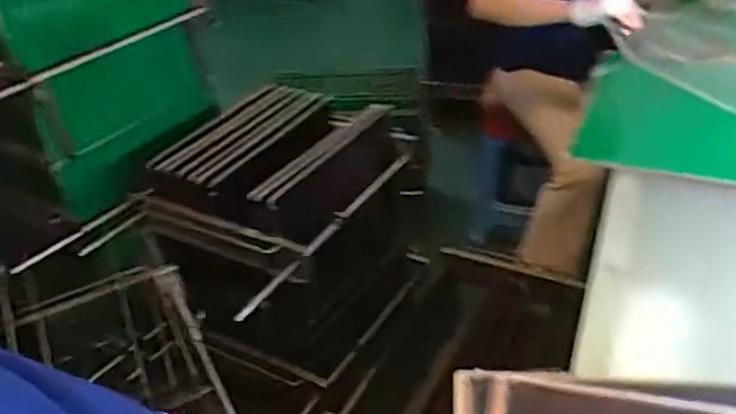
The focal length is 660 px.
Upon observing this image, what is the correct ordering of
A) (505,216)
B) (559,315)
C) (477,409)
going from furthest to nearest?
(505,216)
(559,315)
(477,409)

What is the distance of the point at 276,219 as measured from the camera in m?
1.27

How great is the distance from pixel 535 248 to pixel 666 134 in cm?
41.2

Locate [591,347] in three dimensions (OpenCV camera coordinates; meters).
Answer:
(0.237, 0.150, 0.700)

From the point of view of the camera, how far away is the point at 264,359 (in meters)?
1.49

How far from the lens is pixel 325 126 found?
1.49 metres

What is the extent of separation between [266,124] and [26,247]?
30.71 inches

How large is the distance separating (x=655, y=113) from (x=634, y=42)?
0.709 ft

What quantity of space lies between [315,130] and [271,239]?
1.057 ft

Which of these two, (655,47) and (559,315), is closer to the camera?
(655,47)

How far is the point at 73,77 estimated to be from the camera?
154.3cm

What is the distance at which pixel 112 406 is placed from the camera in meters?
0.30

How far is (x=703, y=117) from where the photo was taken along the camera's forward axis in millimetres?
1383

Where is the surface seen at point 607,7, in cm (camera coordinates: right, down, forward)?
(51.1, -42.5, 140.0)

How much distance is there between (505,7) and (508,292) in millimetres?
718

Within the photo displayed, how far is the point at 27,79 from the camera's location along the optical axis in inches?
49.24

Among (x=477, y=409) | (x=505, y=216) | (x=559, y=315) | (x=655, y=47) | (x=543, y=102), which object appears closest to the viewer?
(x=477, y=409)

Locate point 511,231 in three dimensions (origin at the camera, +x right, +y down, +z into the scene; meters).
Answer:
(0.489, 0.082, 2.237)

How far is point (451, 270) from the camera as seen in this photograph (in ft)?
5.80

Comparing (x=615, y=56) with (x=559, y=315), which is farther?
(x=559, y=315)

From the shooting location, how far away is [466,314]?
5.795 feet

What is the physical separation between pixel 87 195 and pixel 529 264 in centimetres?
107.4
